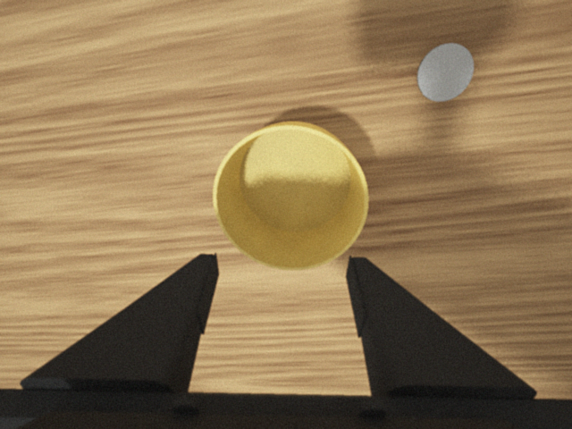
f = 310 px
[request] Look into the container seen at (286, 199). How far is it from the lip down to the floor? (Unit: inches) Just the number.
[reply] 1
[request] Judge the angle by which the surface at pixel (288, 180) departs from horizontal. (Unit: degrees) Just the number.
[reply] 0
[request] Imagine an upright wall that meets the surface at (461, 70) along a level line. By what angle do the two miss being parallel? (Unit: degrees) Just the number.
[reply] 90
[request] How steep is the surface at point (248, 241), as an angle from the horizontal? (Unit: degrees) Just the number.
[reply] 87
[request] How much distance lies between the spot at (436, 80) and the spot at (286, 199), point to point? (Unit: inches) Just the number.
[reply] 3
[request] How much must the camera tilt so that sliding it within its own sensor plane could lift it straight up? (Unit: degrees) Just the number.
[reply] 65
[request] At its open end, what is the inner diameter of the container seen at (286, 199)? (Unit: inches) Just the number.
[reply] 2
